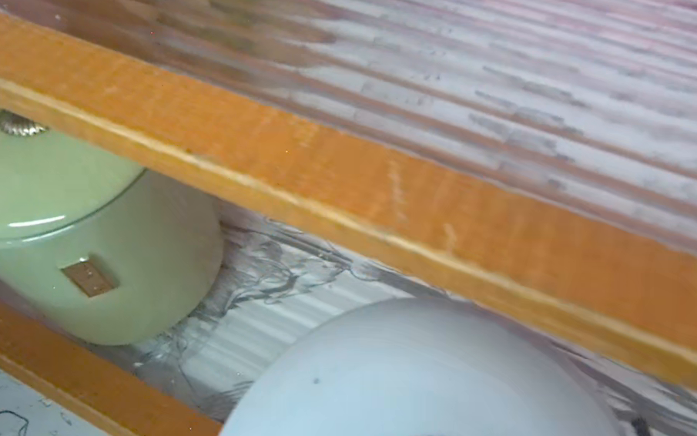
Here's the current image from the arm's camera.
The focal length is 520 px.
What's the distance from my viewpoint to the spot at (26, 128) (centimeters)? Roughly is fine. 19 cm
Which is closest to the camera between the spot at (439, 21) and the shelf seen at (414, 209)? the shelf seen at (414, 209)
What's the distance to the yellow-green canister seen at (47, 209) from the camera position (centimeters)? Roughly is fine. 18 cm
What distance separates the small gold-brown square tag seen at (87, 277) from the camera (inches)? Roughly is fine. 8 in
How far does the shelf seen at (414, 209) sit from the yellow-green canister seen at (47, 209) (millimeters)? 139 mm
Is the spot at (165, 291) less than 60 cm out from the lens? yes
